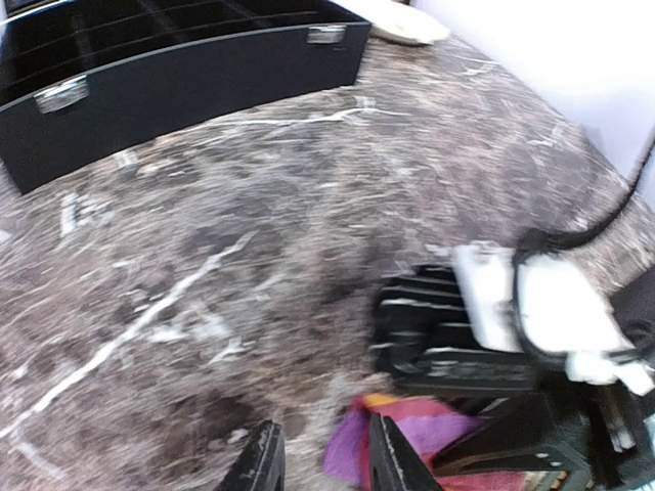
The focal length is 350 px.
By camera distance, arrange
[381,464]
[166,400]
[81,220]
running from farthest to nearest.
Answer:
[81,220] → [166,400] → [381,464]

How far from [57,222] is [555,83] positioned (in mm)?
775

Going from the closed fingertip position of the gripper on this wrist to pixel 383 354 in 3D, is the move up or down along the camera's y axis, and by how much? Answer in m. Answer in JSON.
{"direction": "up", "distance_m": 0.026}

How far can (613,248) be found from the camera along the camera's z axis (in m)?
0.298

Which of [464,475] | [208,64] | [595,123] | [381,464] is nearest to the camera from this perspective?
[381,464]

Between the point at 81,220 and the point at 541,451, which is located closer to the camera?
the point at 541,451

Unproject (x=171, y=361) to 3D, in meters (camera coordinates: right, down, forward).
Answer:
(-0.078, 0.061, 0.168)

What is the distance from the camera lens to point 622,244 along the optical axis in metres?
0.307

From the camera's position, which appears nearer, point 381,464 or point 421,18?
point 381,464

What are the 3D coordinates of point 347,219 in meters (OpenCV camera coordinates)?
(0.020, -0.019, 0.245)

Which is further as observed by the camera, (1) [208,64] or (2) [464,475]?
(1) [208,64]

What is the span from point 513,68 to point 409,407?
2.341ft

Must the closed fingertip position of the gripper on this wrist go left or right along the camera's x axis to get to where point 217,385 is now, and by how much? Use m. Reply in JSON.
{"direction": "left", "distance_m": 0.055}

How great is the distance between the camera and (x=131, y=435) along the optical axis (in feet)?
0.464

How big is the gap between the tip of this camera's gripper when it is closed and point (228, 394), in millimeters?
90

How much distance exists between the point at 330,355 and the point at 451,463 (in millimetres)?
88

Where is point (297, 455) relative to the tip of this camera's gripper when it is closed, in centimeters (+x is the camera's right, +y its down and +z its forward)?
(-1.3, 5.0, 6.1)

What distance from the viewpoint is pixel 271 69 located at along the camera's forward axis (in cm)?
27.7

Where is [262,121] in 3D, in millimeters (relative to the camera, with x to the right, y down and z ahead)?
(-49, -110, 291)

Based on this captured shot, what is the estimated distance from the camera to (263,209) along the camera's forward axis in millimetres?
236

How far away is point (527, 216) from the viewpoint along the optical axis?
0.290 meters

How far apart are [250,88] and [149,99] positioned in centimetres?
9.0

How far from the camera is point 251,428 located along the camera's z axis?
15.8 cm

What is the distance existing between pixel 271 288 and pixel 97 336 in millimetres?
107

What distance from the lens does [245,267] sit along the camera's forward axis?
0.209 m

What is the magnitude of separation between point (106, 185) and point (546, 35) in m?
0.739

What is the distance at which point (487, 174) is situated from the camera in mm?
313
